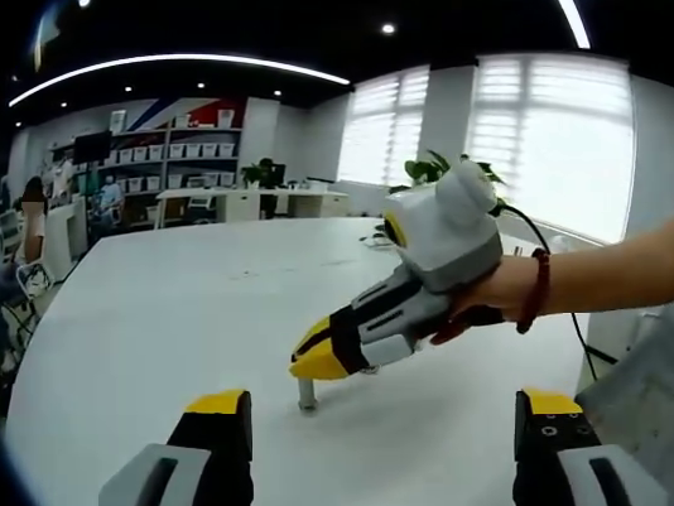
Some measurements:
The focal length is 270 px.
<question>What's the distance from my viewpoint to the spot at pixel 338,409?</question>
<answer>0.223 meters</answer>
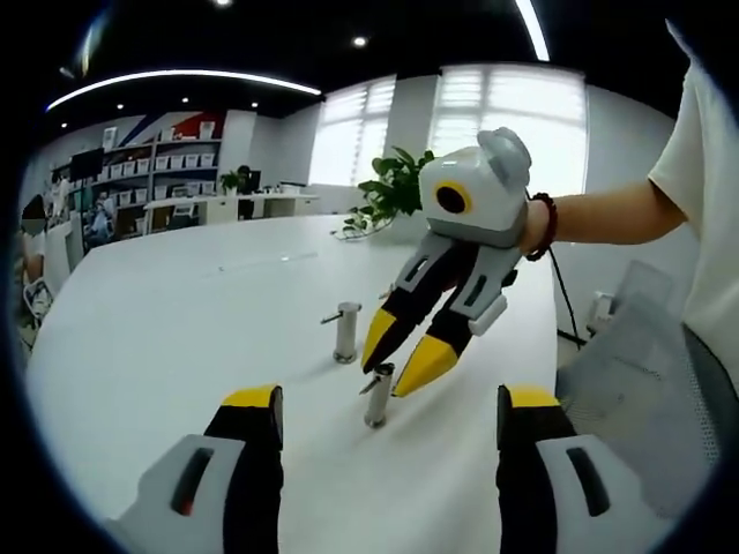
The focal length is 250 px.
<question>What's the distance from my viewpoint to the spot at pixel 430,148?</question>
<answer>2.492 meters</answer>
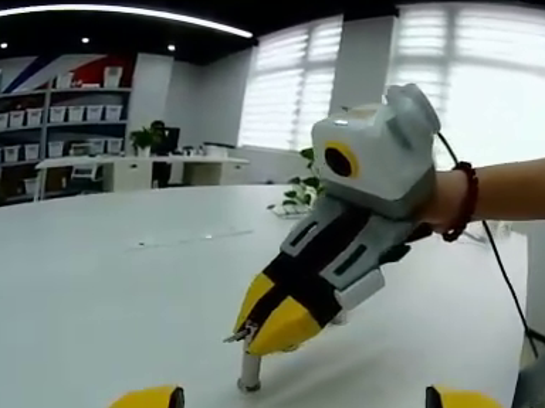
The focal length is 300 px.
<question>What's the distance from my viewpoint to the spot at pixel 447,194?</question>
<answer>0.192 meters</answer>
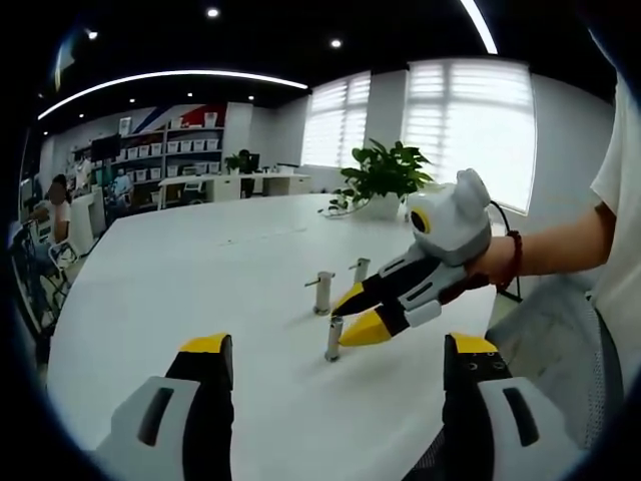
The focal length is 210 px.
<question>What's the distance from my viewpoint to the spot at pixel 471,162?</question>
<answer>1.886 meters</answer>
